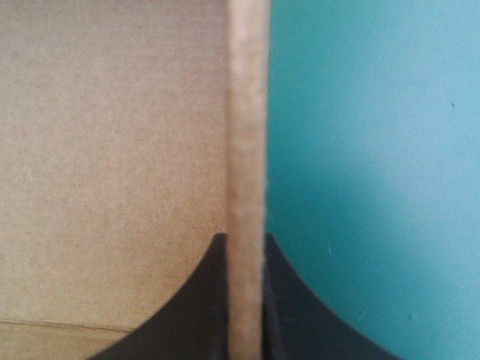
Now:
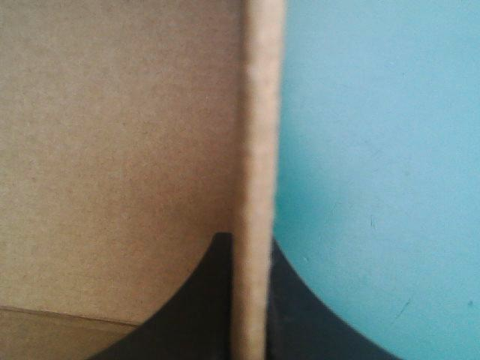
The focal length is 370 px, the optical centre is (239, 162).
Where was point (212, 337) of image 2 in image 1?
on the gripper
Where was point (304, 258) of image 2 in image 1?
hidden
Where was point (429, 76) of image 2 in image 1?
[356, 139]
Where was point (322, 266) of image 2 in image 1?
hidden
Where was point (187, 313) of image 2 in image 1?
on the gripper
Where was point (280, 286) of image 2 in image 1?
on the gripper
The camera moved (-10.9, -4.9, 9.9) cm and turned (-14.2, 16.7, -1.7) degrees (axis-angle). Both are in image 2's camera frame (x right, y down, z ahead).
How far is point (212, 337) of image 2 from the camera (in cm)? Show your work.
Same point in image 1: it moves with the camera, so can't triangulate
Depth: about 6.6 cm
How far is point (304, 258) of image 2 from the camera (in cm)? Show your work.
Same point in image 1: hidden, so can't triangulate
Depth: about 24.3 cm
